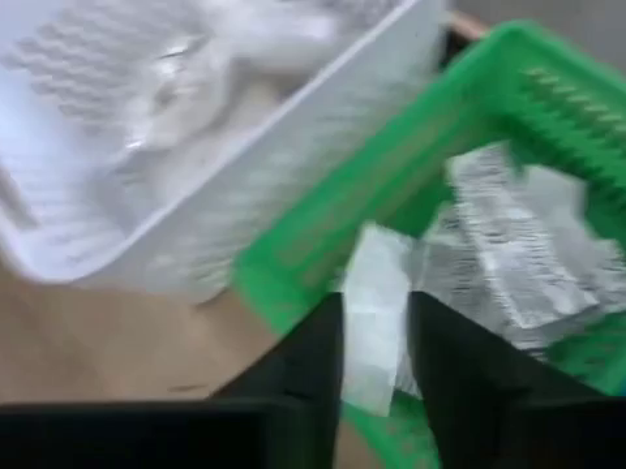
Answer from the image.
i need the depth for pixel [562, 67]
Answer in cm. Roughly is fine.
Approximately 15 cm.
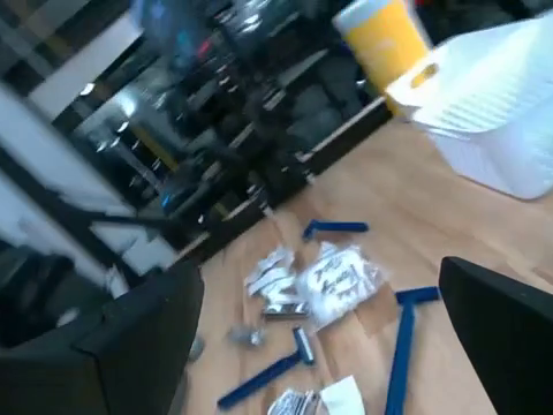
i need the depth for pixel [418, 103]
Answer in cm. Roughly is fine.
Approximately 58 cm.
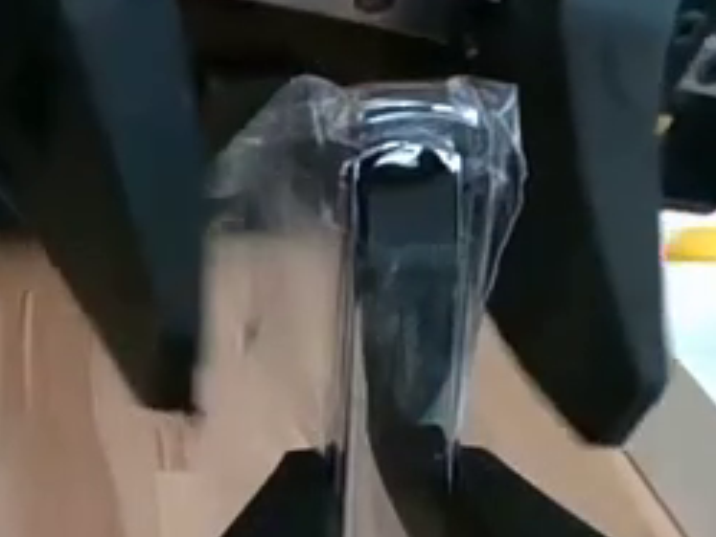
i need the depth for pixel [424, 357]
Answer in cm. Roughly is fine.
Approximately 9 cm.
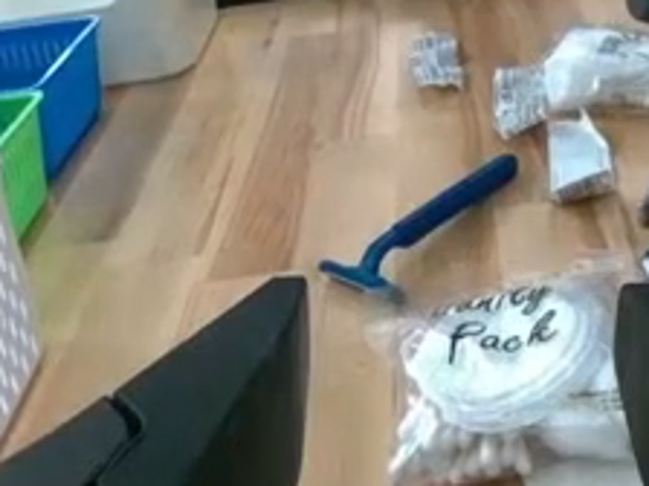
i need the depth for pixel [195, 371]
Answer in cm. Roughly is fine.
Approximately 8 cm.
